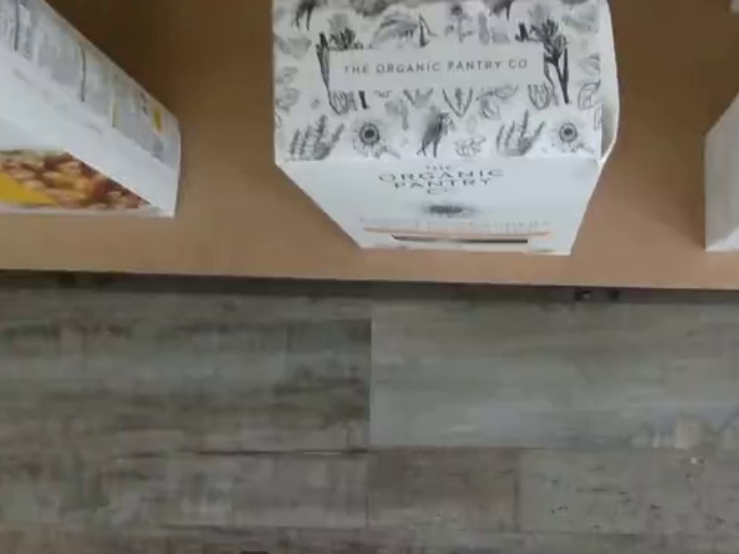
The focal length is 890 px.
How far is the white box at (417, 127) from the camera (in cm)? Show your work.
Physical size ≈ 12.2 cm
Opposite edges: (275, 127), (617, 127)
Size in the image = 617 - 275 = 342 px
Depth = focal length × physical size / size in the image = 890 × 12.2 / 342 = 31.7 cm
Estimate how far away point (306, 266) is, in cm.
50.6
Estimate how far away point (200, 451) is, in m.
0.576
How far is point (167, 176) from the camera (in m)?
0.492
